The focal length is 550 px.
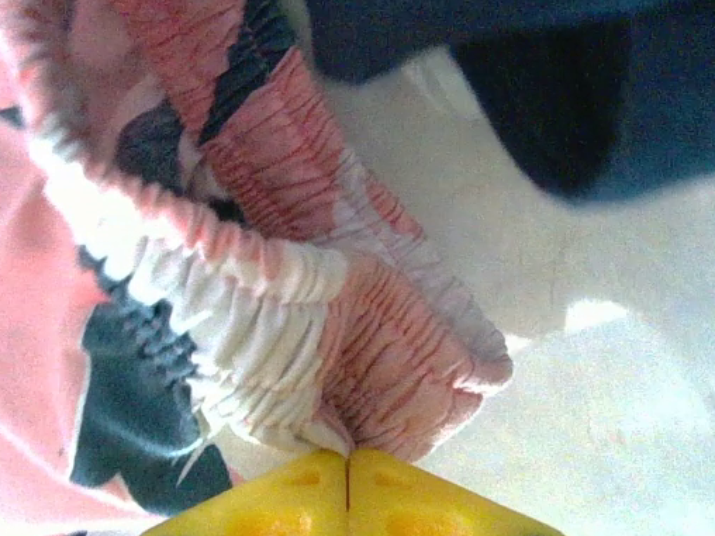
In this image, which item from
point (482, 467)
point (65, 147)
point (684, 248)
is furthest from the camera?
point (482, 467)

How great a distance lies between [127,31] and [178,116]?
0.01m

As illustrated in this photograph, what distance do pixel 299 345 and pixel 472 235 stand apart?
40 mm

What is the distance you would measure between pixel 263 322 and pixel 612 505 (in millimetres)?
89

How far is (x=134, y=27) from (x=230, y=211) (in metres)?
0.03

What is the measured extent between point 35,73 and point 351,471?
0.227 ft

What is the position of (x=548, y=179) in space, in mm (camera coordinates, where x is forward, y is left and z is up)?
(83, -28, 13)

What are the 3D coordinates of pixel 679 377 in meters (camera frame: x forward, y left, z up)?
(0.102, -0.059, -0.020)

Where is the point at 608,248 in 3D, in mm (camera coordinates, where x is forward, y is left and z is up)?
(96, -43, 3)

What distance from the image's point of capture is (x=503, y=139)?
0.09m

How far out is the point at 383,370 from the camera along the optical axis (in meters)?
0.09

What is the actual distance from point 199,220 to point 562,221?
6.1 centimetres

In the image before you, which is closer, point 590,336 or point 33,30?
point 33,30

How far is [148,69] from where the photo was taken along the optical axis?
0.288ft

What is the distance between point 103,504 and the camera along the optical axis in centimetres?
9.6

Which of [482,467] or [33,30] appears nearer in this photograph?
[33,30]

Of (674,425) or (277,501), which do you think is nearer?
(277,501)

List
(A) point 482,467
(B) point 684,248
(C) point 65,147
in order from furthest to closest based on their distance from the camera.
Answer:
1. (A) point 482,467
2. (B) point 684,248
3. (C) point 65,147

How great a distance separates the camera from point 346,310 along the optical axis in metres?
0.09

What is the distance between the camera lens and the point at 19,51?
6.9 centimetres

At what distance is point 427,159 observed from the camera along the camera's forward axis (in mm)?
99

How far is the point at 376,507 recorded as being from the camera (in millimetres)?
70

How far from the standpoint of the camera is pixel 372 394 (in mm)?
93
